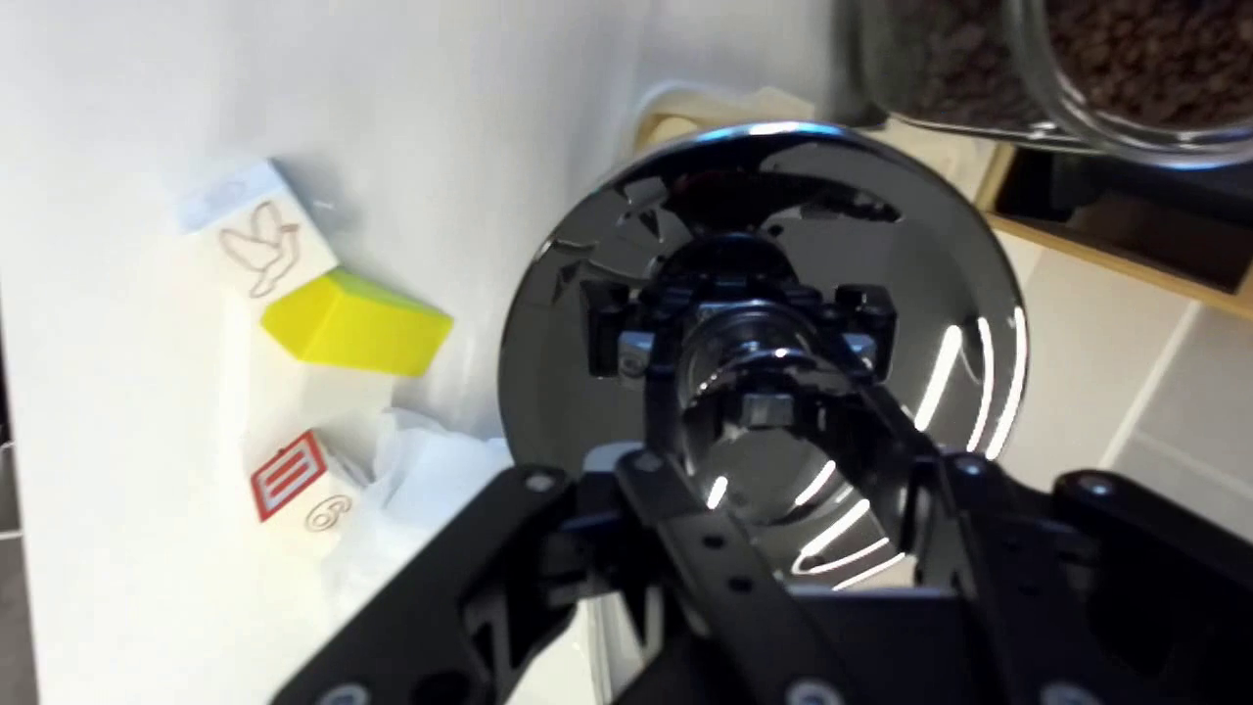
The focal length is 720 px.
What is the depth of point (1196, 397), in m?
0.474
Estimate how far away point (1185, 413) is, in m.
0.481
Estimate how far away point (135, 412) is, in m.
0.237
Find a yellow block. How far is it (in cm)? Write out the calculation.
Position in the image: (346, 324)
Edges: (337, 365), (373, 283)
Span in the image = sqrt((373 - 337)^2 + (365 - 283)^2) = 90 px
True span: about 3.1 cm
Depth = focal length * true span / span in the image = 720 * 3.1 / 90 = 24.8 cm
